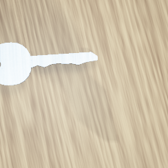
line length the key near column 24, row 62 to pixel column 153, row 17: 0.071m
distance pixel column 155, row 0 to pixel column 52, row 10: 0.054m
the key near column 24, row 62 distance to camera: 0.129m
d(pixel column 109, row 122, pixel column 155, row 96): 0.027m
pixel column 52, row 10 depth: 0.136m
